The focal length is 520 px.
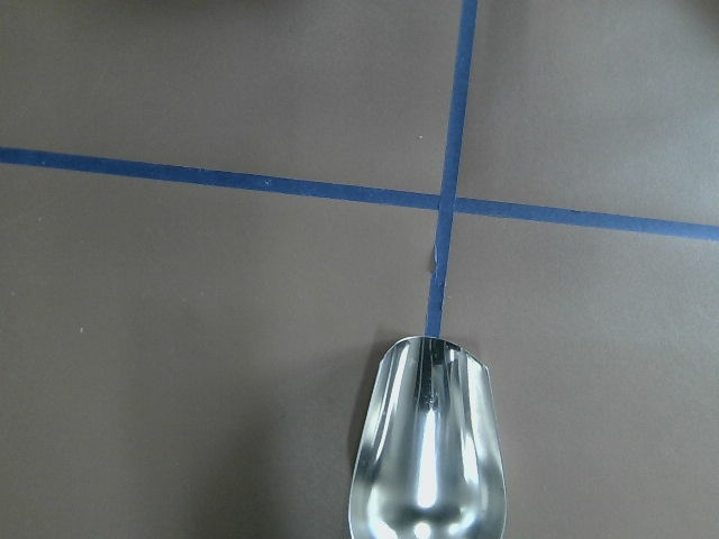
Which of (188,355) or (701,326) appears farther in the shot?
(701,326)

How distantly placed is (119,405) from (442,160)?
264 millimetres

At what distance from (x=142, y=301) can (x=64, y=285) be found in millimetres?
49

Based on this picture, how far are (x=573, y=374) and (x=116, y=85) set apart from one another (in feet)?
1.17

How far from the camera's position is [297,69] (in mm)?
335

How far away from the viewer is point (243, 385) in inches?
13.40

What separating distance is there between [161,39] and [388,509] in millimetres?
326

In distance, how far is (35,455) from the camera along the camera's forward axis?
332 mm

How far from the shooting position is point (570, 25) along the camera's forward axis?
34.7 cm

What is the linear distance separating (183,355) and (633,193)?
1.049 ft

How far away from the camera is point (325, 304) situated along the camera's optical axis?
0.34 meters

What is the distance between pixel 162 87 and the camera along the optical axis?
329mm

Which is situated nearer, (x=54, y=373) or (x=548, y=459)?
(x=54, y=373)

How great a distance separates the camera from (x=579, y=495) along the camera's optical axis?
36.1 centimetres

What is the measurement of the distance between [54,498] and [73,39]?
0.958 ft

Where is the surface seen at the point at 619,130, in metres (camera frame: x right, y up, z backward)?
(0.175, 0.093, -0.352)

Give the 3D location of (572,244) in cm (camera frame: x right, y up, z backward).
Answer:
(14.4, 1.6, -35.3)

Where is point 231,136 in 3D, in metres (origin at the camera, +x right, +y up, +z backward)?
(-0.083, 0.084, -0.333)

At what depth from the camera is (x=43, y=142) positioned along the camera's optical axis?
32.5 centimetres

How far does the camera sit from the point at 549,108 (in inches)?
13.70

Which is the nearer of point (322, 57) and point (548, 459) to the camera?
point (322, 57)
